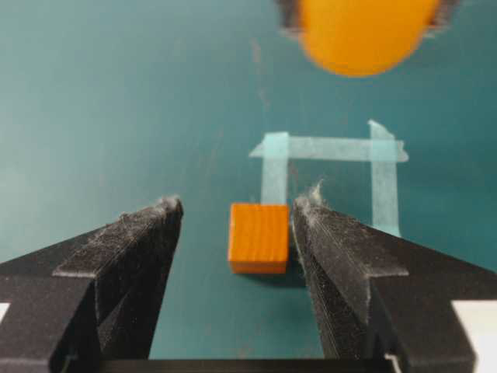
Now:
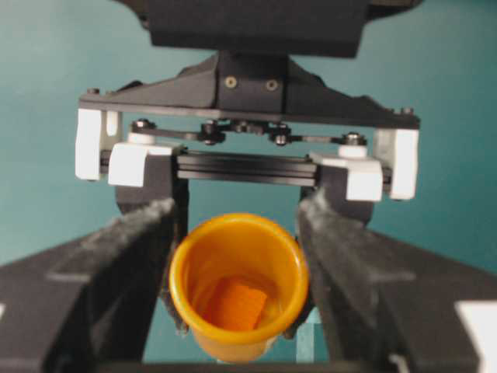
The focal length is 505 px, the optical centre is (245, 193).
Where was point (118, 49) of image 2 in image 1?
out of view
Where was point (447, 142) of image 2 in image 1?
out of view
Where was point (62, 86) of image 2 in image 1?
out of view
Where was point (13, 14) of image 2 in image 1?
out of view
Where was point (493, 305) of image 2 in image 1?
on the gripper
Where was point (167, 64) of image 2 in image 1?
out of view
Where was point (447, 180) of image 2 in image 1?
out of view
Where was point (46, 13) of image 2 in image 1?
out of view
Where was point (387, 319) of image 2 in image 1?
on the gripper
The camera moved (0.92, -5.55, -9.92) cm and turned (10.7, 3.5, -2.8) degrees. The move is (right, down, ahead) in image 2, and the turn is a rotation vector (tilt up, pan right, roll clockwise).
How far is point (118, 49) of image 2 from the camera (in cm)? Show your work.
Same point in image 1: out of view, so can't triangulate
Depth ≈ 48.0 cm
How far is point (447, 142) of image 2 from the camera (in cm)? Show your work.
Same point in image 1: out of view, so can't triangulate
Depth ≈ 44.3 cm
